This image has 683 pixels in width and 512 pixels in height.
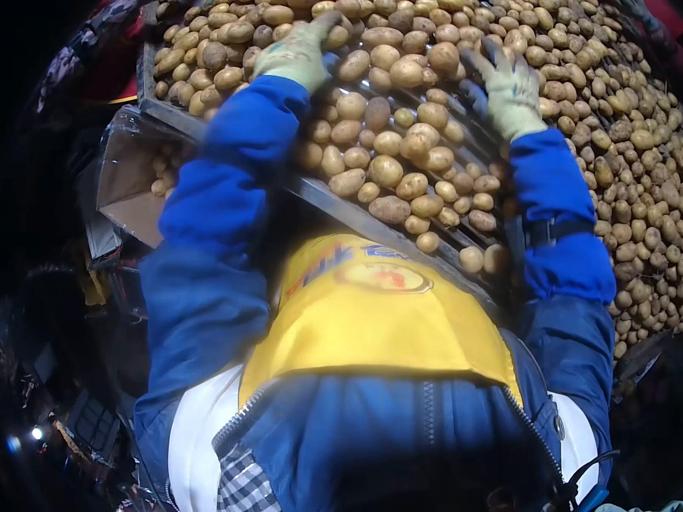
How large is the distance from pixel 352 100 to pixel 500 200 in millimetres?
305

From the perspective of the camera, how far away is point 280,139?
0.261 metres

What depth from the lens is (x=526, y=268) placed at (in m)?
0.260

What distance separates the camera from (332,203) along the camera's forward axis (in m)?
0.373

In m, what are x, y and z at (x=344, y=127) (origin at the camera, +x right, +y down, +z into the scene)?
(-0.001, -0.190, 0.357)

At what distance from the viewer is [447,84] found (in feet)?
1.136

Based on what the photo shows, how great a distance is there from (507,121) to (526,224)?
14.7cm

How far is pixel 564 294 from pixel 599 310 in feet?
0.149

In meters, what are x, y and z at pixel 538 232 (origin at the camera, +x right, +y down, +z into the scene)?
(0.241, -0.036, 0.259)

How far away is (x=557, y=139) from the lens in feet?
0.763

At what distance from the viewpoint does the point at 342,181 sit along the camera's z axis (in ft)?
1.222

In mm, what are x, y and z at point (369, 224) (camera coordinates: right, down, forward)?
(41, -47, 387)

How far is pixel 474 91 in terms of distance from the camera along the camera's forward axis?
301 mm

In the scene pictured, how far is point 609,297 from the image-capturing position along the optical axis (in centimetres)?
17.7

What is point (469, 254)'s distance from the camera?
0.417 metres
